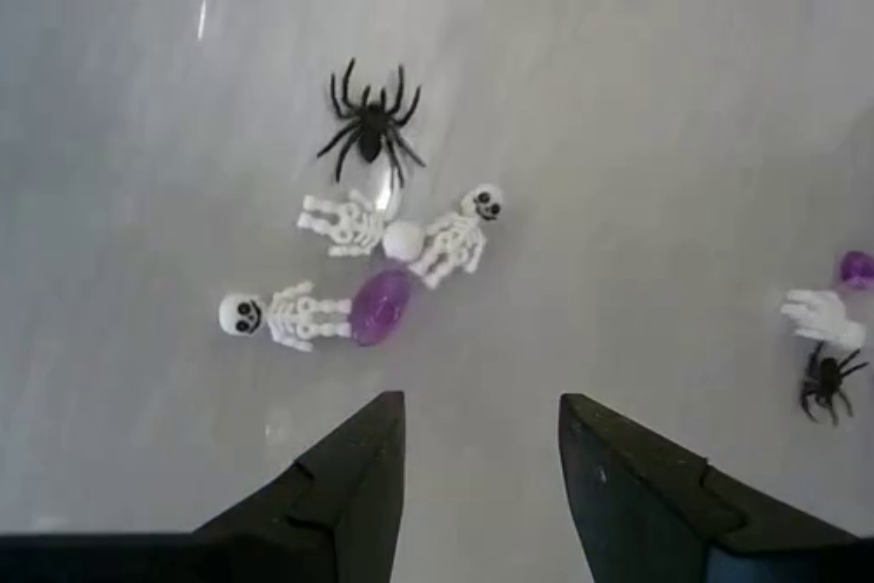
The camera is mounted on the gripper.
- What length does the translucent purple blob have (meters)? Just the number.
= 0.025
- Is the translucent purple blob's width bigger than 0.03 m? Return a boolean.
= false
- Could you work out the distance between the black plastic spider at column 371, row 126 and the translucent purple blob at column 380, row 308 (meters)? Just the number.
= 0.052
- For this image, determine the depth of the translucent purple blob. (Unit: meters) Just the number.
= 0.168
